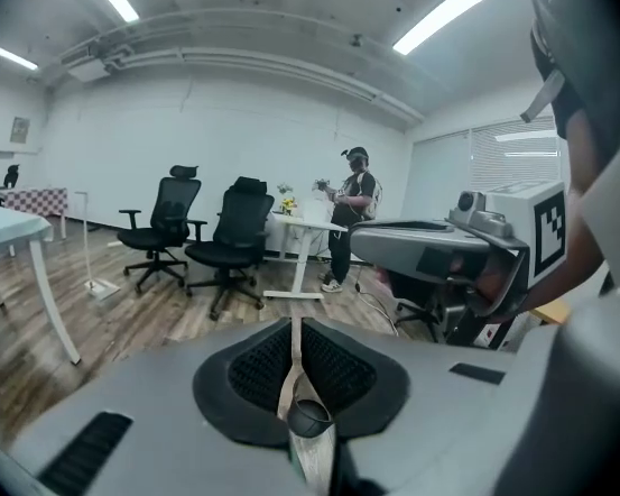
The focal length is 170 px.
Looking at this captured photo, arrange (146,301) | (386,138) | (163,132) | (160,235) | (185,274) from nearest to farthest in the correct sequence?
(146,301)
(160,235)
(185,274)
(163,132)
(386,138)

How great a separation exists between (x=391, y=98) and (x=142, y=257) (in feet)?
13.28

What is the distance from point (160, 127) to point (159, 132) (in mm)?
95

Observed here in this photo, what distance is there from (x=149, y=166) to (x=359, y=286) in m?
3.59

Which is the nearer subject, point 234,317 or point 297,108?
point 234,317

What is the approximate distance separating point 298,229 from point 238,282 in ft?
4.67

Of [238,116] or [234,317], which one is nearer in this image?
[234,317]

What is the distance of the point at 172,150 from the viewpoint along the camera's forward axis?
1.84 m

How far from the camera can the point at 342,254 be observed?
188.2cm

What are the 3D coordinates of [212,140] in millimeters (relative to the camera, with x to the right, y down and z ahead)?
(-1431, -1578, 1981)

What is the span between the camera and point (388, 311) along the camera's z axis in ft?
5.69

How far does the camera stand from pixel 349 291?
6.715ft

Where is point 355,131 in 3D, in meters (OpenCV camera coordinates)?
(0.810, -1.952, 2.462)

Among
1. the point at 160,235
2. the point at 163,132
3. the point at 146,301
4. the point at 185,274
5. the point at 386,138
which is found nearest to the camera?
the point at 146,301

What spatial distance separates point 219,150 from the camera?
6.733ft

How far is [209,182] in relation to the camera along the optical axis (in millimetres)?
2143

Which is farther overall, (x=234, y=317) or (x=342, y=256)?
(x=342, y=256)

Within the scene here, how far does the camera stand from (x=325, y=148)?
2.43 m

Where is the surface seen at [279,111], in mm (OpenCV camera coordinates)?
(-438, -2089, 2102)

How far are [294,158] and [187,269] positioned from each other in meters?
2.11

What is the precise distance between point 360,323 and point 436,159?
2.65 m

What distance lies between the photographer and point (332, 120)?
2327 mm

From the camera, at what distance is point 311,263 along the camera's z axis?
8.930ft
